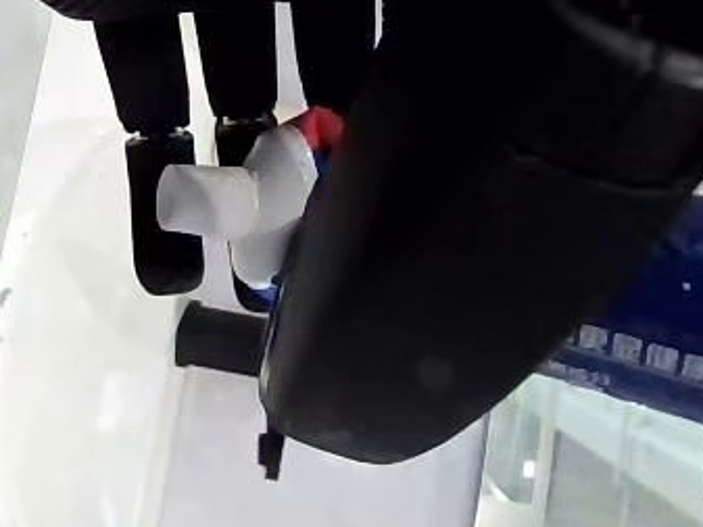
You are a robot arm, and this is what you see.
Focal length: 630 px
Q: Next, the distance between the spot at pixel (92, 457) and the spot at pixel (199, 382). Answer in centimeters.
A: 14.1 centimeters
Q: Can you tell how far the spot at pixel (217, 323) is from the camera? Answer in centimeters.
A: 57.3 centimeters
Q: The spot at pixel (82, 467) or the spot at pixel (199, 382), farther from camera?
A: The spot at pixel (199, 382)
Q: How far off is the spot at pixel (92, 457) from whoever took this picture? Answer in centimeters.
A: 50.7 centimeters
Q: What is the depth value of the spot at pixel (51, 1)? Answer in centimeters.
A: 7.5 centimeters
Q: The spot at pixel (251, 348) is how far from the camera? Answer in centimeters.
A: 56.1 centimeters
